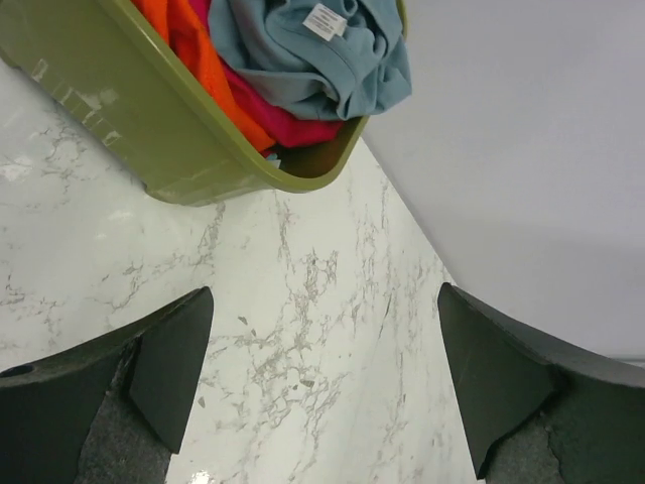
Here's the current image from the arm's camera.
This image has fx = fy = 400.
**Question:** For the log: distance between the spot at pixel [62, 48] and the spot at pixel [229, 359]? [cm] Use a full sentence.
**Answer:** Between the spot at pixel [62, 48] and the spot at pixel [229, 359], the distance is 29.9cm.

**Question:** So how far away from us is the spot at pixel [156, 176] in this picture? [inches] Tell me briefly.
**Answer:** The spot at pixel [156, 176] is at a depth of 12.9in.

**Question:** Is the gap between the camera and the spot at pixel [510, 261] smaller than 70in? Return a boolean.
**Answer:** True

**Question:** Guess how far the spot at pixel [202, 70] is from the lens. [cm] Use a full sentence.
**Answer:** Measured from the camera, the spot at pixel [202, 70] is 23.8cm away.

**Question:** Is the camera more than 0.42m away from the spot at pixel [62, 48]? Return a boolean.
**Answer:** False

